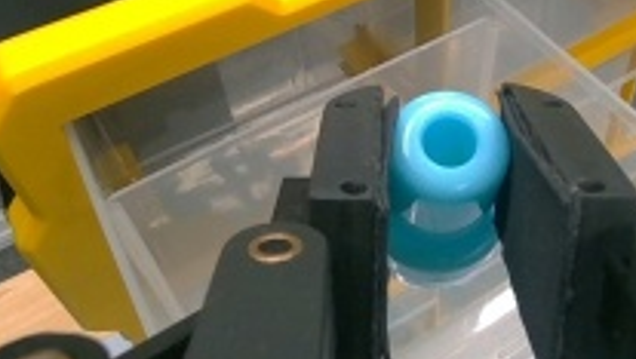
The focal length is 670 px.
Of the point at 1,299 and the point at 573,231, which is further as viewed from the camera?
the point at 1,299

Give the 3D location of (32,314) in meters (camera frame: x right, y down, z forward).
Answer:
(-0.202, 0.094, 0.505)

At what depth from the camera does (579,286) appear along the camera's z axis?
7.6 cm

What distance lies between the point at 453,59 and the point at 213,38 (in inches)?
2.66

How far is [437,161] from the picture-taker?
0.334 feet

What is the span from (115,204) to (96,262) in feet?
0.154

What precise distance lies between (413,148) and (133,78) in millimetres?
92

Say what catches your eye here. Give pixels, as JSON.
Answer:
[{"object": "blue ring", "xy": [450, 154]}, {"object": "pulled-out clear drawer", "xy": [228, 182]}]

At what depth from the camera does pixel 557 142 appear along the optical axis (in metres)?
0.085

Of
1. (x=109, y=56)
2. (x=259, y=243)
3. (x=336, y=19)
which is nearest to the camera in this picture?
(x=259, y=243)

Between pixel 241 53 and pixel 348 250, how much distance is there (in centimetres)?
12.7

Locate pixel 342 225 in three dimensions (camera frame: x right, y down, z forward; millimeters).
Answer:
(3, 5, 78)

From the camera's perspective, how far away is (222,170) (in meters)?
0.171

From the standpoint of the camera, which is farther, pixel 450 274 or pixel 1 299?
pixel 1 299

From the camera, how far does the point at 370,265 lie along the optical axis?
78 mm

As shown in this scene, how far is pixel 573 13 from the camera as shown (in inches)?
10.15

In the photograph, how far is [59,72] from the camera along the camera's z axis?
0.505ft

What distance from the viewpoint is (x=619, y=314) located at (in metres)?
0.075
